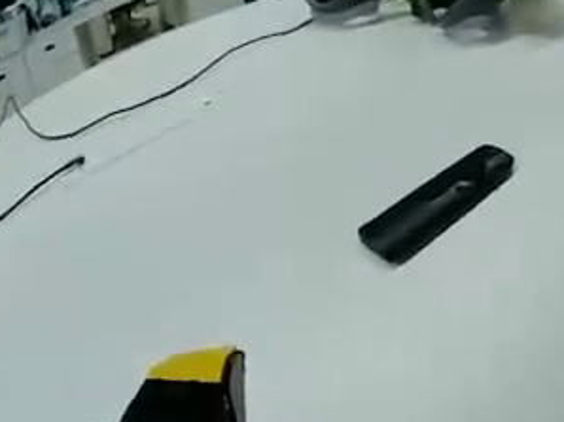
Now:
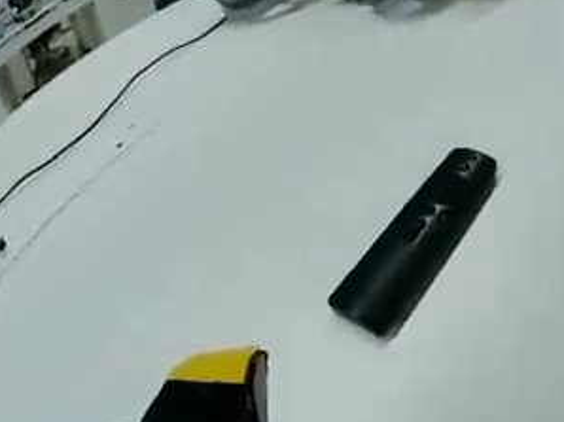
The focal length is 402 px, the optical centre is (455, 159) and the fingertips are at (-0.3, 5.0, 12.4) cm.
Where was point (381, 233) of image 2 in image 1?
[409, 194]
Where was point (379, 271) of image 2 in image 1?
[402, 218]
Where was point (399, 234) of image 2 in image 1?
[423, 196]
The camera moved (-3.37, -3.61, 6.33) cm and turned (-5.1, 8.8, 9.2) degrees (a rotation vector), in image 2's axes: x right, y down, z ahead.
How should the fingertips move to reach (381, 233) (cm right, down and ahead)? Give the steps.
In image 1: (409, 194)
Lens distortion: small
Without the rotation = (409, 194) rotated by (5.1, -8.8, -9.2) degrees = (349, 171)
Parallax in y = 171 - 233 = -62 px
Pixels from centre = 171 - 159 = 12 px
Depth = (focal length * move down - pixels from centre * move ahead) / parallax = (402 * (-3.61) - 12 * 6.33) / (-62) = (-1451.22 - 75.96) / (-62) = -1527.18 / (-62) = 24.6 cm
Right of the camera: about -4.7 cm
Down from the camera: about 4.7 cm
From the fingertips = (right, down, depth) - fingertips = (-4.7, 4.7, 24.6) - (-0.3, 5.0, 12.4) = (-4.4, -0.3, 12.2) cm
Between the fingers? no
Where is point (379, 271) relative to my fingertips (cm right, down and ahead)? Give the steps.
In image 1: (402, 218)
Lens distortion: small
Without the rotation = (402, 218) rotated by (5.1, -8.8, -9.2) degrees = (346, 196)
Parallax in y = 196 - 271 = -75 px
Pixels from centre = 196 - 159 = 37 px
Depth = (focal length * move down - pixels from centre * move ahead) / parallax = (402 * (-3.61) - 37 * 6.33) / (-75) = (-1451.22 - 234.21) / (-75) = -1685.43 / (-75) = 22.5 cm
Right of the camera: about -4.4 cm
Down from the camera: about 6.5 cm
From the fingertips = (right, down, depth) - fingertips = (-4.4, 6.5, 22.5) - (-0.3, 5.0, 12.4) = (-4.1, 1.5, 10.1) cm
Between the fingers? no
